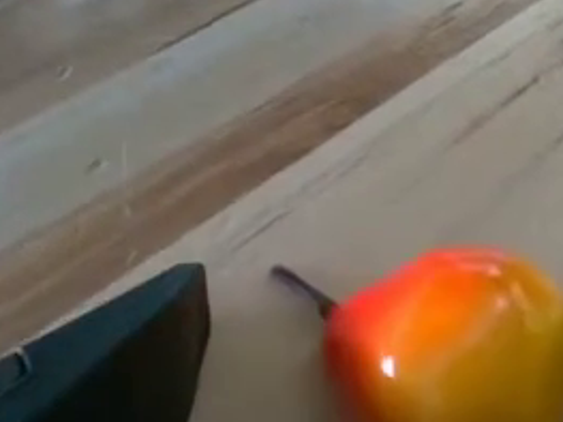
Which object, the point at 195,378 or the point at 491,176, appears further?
the point at 491,176

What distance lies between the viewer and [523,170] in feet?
0.435

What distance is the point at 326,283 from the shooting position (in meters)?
0.120

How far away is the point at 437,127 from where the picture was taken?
0.139 m

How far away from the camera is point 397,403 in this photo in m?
0.091

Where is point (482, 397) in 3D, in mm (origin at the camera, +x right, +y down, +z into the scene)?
(26, 24, 88)

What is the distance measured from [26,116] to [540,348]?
0.107 meters

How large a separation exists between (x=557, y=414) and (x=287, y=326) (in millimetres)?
44

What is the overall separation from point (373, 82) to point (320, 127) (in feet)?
0.058

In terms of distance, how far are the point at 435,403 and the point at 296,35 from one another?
0.095 metres

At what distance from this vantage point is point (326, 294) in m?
0.118

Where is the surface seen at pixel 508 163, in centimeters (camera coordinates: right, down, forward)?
(4.5, -0.9, 13.4)

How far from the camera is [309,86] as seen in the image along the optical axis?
0.147 m

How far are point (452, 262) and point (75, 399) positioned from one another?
0.054m

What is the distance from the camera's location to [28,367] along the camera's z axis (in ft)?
0.245

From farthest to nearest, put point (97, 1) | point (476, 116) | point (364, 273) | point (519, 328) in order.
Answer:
point (97, 1) > point (476, 116) > point (364, 273) > point (519, 328)

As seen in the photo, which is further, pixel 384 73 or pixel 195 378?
pixel 384 73

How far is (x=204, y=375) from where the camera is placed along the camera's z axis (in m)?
0.111

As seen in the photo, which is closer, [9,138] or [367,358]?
[367,358]

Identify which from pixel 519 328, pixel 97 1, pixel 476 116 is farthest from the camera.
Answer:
pixel 97 1

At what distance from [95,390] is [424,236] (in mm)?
69

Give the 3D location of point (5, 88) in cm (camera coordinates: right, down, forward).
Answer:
(-5.6, -2.5, 14.8)

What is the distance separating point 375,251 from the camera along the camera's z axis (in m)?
0.123
